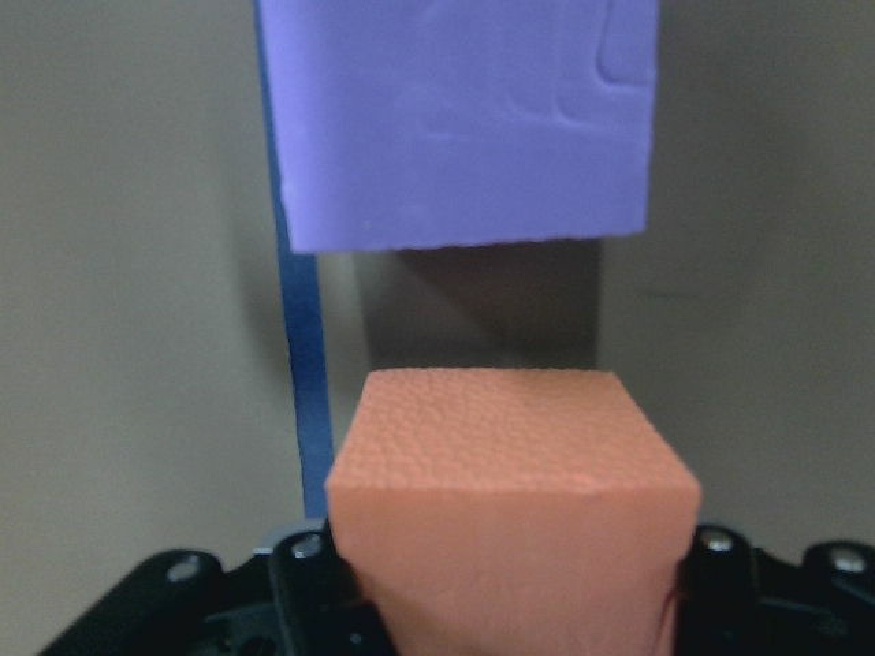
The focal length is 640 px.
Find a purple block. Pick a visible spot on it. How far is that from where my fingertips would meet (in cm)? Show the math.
Where the fingertips would meet: at (494, 481), depth ≈ 15.9 cm
Purple block: at (458, 123), depth ≈ 9.6 cm
Forward = object depth - fingertip depth = 9.6 - 15.9 = -6.3 cm
Right of the fingertips ≈ -1.0 cm
Down from the fingertips ≈ -6.9 cm
Straight-line distance = √(forward² + right² + down²) = √((-6.3)² + (-1.0)² + (-6.9)²) = 9.4 cm
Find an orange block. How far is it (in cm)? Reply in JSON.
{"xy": [513, 491], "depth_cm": 9.5}
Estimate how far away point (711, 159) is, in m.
0.16
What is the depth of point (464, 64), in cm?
9.4
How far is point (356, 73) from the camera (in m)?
0.09
